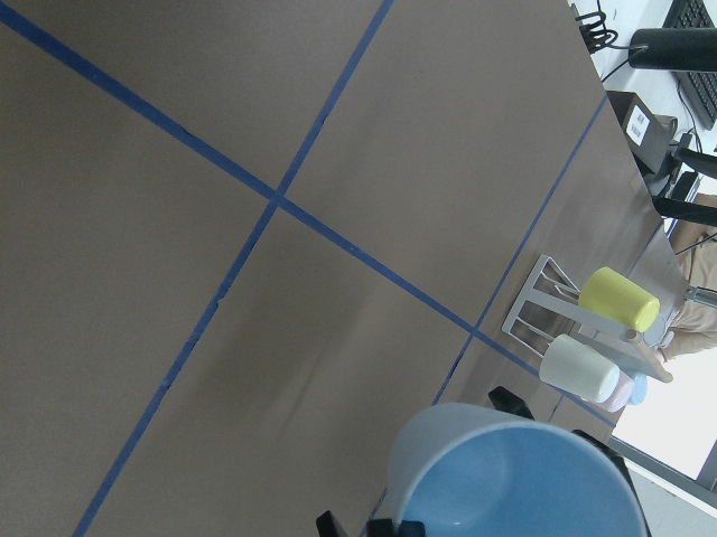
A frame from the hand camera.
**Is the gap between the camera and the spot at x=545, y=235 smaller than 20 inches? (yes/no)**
No.

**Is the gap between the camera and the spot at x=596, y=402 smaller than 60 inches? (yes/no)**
Yes.

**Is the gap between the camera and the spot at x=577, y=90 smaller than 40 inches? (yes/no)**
Yes.

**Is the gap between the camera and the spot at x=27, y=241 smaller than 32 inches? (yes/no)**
Yes.

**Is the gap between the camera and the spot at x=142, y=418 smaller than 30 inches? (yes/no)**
Yes.

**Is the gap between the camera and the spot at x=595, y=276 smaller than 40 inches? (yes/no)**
Yes.

